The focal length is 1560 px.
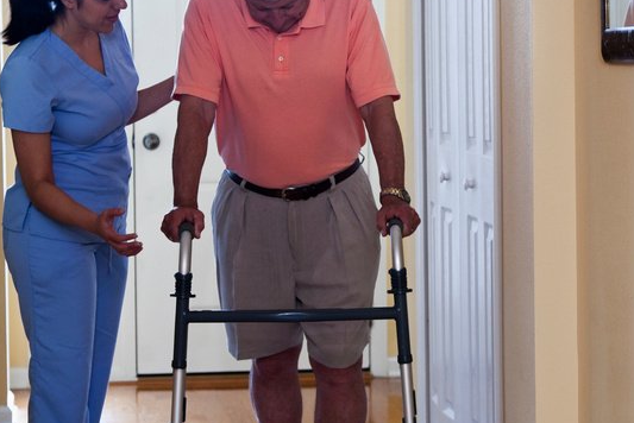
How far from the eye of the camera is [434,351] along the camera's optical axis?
15.9ft

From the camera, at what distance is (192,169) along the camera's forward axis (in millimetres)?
3692

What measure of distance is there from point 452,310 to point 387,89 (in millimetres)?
1111

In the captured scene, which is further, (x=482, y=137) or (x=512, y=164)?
(x=482, y=137)

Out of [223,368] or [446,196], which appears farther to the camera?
[223,368]

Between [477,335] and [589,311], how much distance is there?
1047 millimetres

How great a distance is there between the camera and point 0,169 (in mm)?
4980

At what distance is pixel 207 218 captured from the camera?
6196 mm

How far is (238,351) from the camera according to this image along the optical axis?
390cm

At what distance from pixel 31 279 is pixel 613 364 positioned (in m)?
1.43

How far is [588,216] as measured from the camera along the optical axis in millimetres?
3289

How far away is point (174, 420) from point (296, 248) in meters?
0.58

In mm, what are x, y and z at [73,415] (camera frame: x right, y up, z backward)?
(-598, -500, -3836)

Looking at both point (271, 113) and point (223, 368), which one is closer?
point (271, 113)

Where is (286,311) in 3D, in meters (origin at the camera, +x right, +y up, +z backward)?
(-0.07, -0.22, -3.43)

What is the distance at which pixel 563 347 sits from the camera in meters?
3.37

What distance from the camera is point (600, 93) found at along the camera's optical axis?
3.20 metres

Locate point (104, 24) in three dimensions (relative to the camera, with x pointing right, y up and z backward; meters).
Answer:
(-0.51, 0.45, -3.73)

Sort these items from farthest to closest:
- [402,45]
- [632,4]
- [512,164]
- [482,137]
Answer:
1. [402,45]
2. [482,137]
3. [512,164]
4. [632,4]

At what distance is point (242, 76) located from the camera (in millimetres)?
3696

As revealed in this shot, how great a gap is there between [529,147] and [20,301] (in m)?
1.30

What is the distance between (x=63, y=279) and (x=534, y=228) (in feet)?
3.85

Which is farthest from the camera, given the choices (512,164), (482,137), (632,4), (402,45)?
(402,45)
